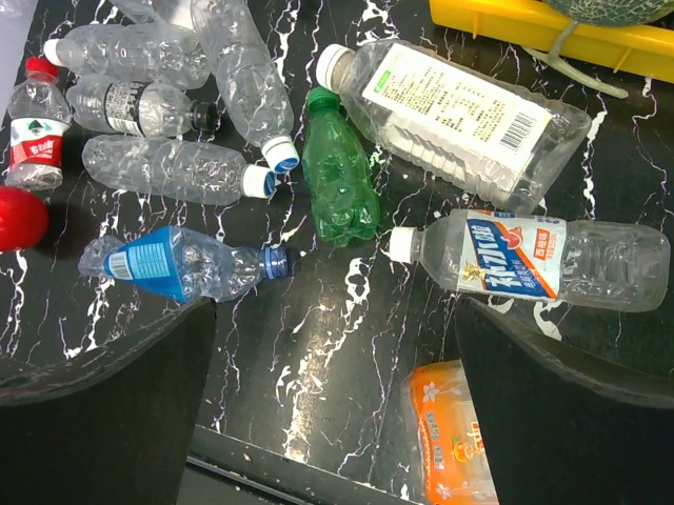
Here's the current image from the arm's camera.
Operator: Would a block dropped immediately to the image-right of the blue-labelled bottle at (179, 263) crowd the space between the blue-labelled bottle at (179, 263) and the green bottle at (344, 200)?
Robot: yes
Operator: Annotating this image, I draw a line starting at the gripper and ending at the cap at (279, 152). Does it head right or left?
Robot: left
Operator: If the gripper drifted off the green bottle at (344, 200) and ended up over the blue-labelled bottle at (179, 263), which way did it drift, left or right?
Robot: left
